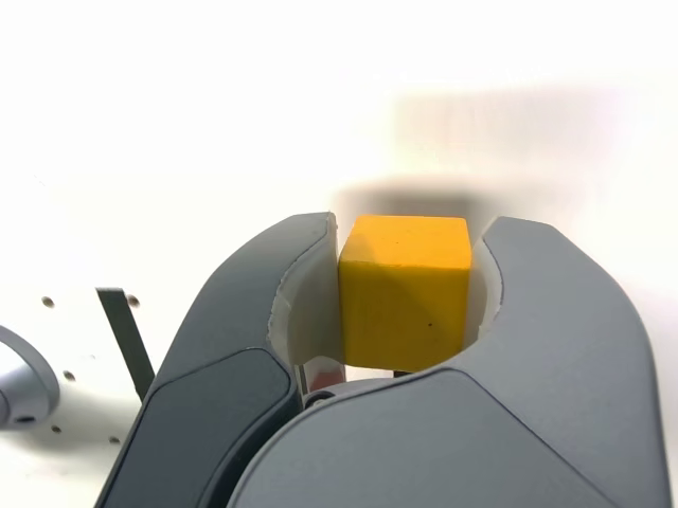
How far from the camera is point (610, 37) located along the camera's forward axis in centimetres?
17.2

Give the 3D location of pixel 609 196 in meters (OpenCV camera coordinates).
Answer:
(0.134, -0.029, 0.201)

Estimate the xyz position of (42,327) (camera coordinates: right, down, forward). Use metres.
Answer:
(-0.208, 0.052, 0.291)

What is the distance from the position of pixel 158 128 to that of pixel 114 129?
0.082 ft

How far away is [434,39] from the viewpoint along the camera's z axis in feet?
0.59

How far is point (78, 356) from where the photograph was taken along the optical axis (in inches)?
11.77

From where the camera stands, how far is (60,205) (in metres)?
0.24

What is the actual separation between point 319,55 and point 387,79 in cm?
3.3

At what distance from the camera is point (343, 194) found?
8.58 inches

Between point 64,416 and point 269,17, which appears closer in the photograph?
point 269,17

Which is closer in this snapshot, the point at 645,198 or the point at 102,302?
the point at 645,198

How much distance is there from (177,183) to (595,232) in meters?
0.22

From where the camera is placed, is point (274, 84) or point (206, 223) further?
point (206, 223)

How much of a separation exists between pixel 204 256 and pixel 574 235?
8.05 inches

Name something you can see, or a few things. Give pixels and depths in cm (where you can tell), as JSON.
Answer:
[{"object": "strip", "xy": [126, 339], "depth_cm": 28.5}, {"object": "yellow cube", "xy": [406, 291]}]

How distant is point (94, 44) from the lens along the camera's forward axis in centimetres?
20.0

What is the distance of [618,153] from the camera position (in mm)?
192

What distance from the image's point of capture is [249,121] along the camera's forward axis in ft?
0.68
